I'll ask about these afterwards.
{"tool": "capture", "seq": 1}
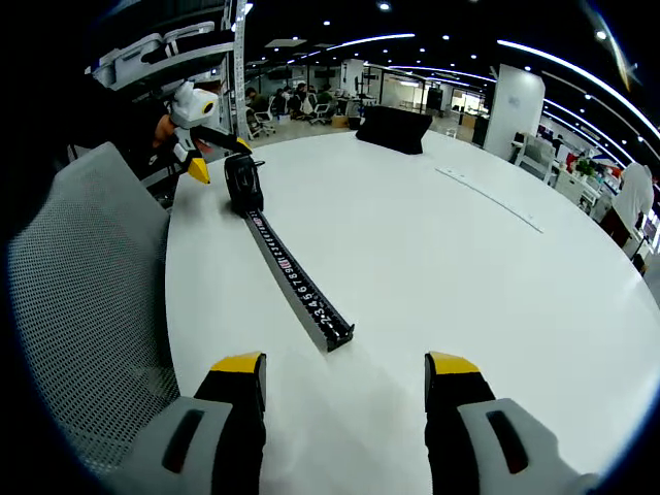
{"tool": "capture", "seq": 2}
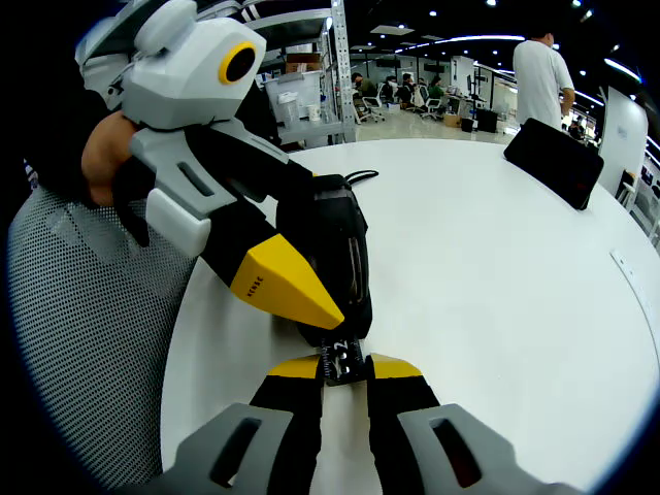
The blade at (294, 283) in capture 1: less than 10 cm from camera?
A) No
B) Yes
A) No
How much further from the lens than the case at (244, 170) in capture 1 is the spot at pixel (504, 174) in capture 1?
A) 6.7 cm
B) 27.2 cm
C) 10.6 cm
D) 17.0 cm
B) 27.2 cm
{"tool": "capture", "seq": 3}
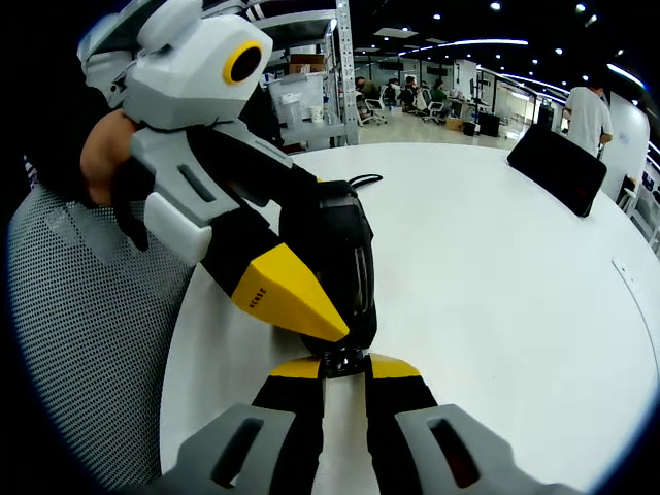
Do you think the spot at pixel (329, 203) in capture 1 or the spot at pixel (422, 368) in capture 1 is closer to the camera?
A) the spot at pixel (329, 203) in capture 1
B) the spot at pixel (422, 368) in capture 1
B) the spot at pixel (422, 368) in capture 1
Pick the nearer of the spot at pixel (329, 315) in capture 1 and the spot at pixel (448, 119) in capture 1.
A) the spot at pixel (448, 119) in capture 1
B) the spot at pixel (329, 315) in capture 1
B) the spot at pixel (329, 315) in capture 1
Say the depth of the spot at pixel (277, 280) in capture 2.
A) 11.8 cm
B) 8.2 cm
B) 8.2 cm
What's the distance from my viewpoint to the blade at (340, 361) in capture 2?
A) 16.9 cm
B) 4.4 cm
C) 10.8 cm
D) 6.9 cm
C) 10.8 cm
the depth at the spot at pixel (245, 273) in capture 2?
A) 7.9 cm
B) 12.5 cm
A) 7.9 cm
